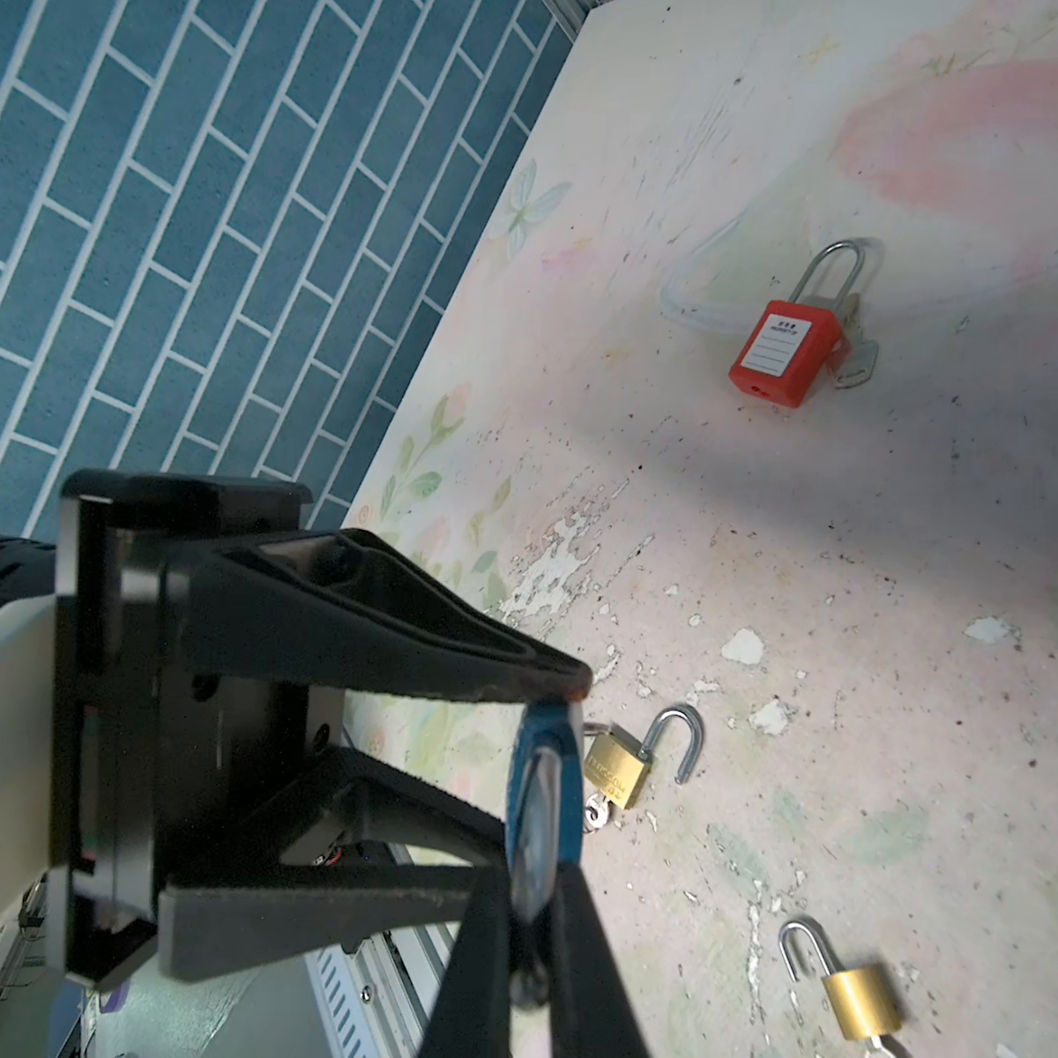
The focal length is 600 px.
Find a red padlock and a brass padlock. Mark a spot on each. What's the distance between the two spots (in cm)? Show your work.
Red padlock: at (799, 339), depth ~ 31.5 cm
Brass padlock: at (857, 989), depth ~ 22.7 cm
Offset in the image plane ~ 26.2 cm
Depth offset = 31.5 - 22.7 = 8.8 cm
Distance = sqrt(offset in the image plane**2 + depth offset**2) = sqrt(26.2**2 + 8.8**2) = 27.6 cm
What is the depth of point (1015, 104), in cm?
29.4
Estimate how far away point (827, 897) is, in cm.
25.1
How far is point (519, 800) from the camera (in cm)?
9.9
